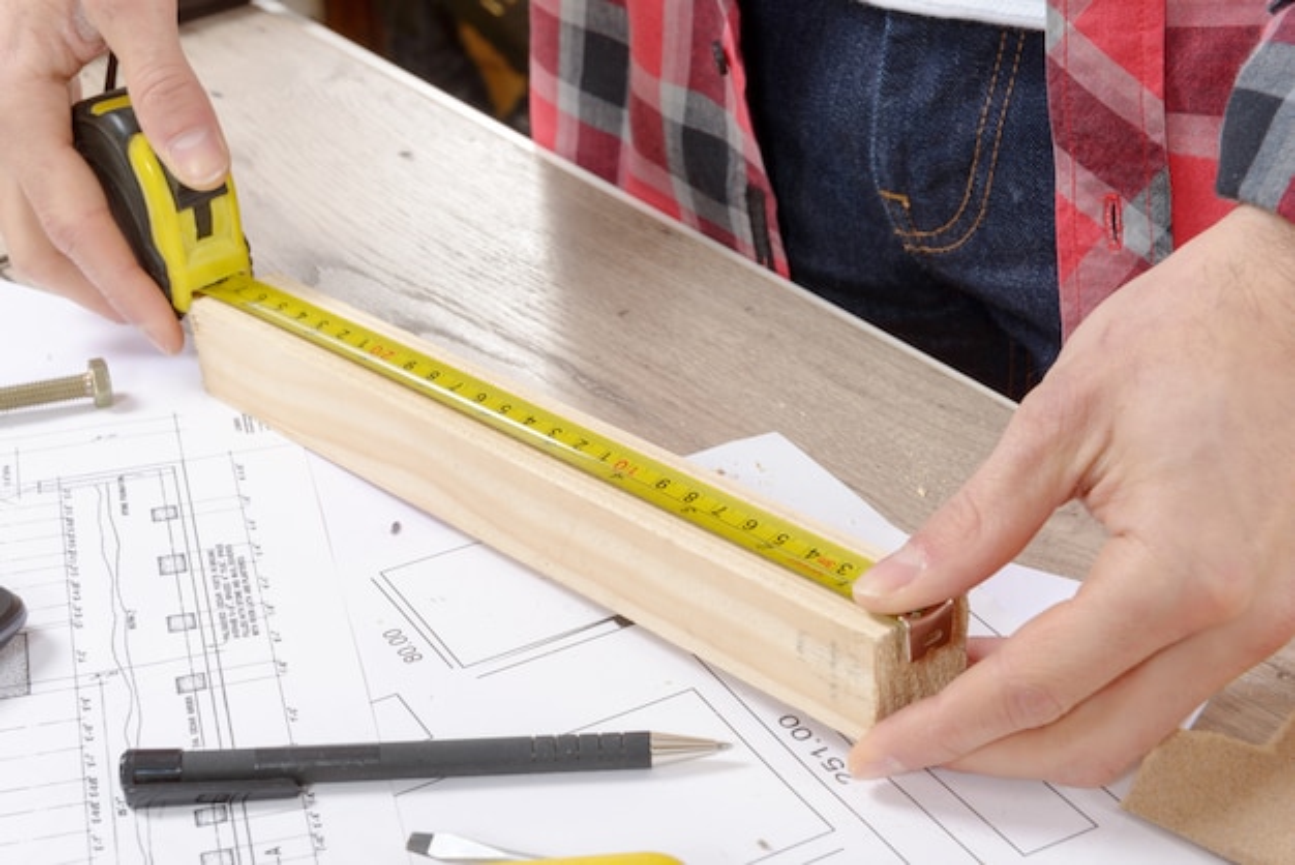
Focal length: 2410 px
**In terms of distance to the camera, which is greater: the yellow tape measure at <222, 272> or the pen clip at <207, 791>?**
Looks like the yellow tape measure.

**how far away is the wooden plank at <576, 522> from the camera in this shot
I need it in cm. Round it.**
63 centimeters, roughly.

